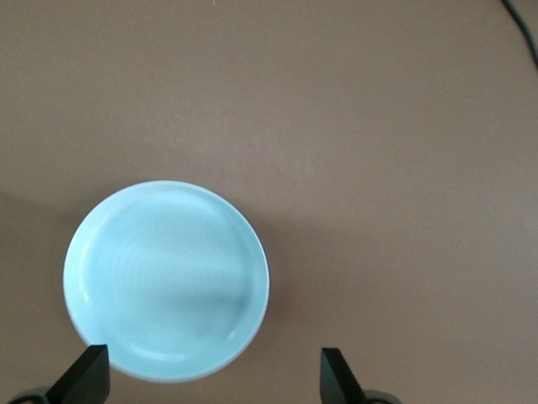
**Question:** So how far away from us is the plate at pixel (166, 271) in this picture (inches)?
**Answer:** 13.4 inches

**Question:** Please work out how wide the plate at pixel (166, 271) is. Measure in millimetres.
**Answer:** 189 millimetres

